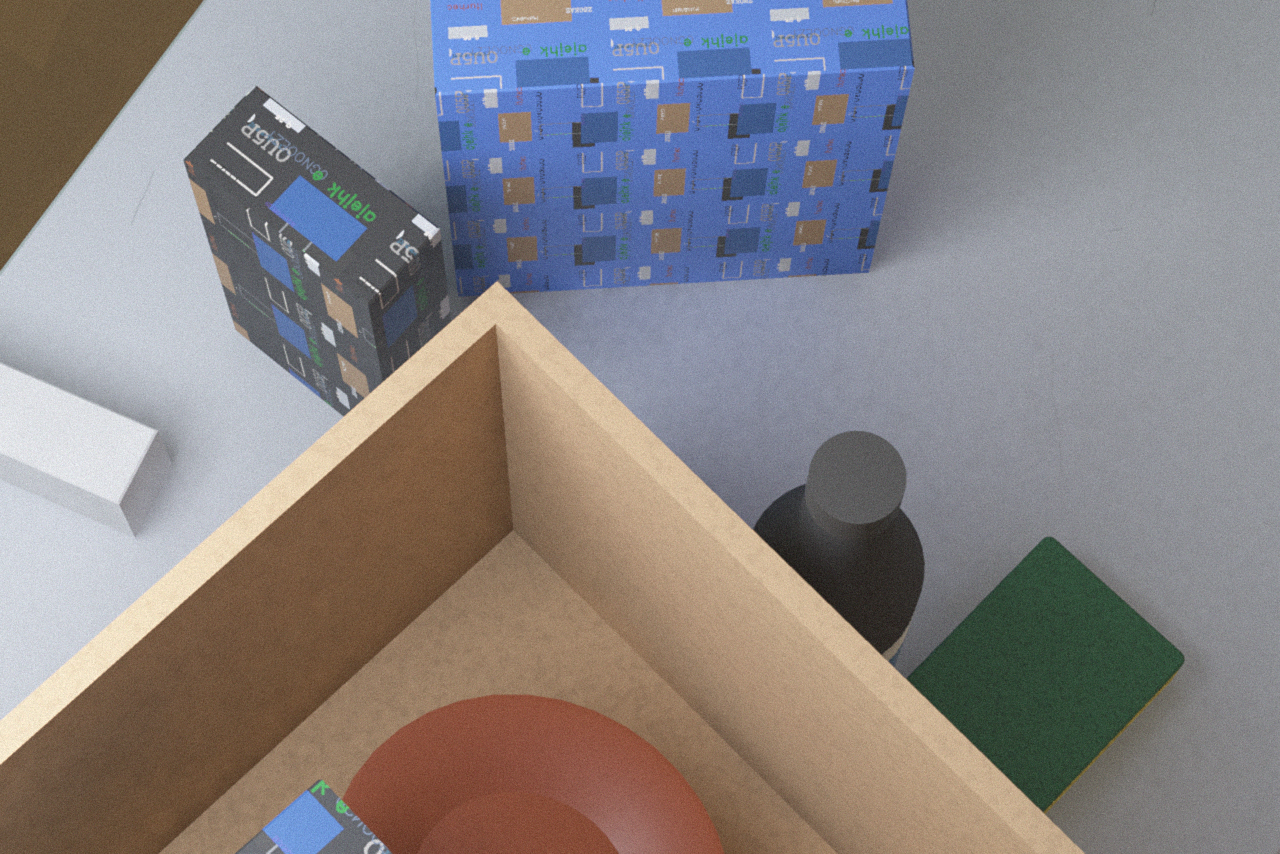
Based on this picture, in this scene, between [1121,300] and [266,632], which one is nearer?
[266,632]

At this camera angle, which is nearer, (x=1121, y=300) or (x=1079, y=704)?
(x=1079, y=704)

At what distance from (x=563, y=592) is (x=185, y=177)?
0.750ft

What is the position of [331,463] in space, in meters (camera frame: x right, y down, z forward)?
(-0.095, 0.011, 0.945)

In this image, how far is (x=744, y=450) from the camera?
1.181 m

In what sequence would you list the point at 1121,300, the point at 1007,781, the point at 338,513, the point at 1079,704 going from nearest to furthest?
the point at 1007,781 → the point at 338,513 → the point at 1079,704 → the point at 1121,300

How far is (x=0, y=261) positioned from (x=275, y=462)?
3.102 ft

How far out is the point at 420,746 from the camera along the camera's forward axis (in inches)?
41.06

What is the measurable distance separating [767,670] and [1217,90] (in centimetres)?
36.6

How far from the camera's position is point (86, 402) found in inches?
44.77

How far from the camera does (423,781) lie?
40.98 inches

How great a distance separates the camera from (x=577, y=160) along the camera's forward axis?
1.085 meters

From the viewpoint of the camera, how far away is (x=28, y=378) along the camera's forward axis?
1.140 meters

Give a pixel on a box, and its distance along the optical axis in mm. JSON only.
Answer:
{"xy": [315, 252], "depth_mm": 1030}

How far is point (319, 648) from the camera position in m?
1.083

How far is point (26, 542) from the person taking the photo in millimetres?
1165

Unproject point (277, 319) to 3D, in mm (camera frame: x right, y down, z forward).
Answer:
(-134, -40, 1130)

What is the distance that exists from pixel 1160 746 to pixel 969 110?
26.8 centimetres
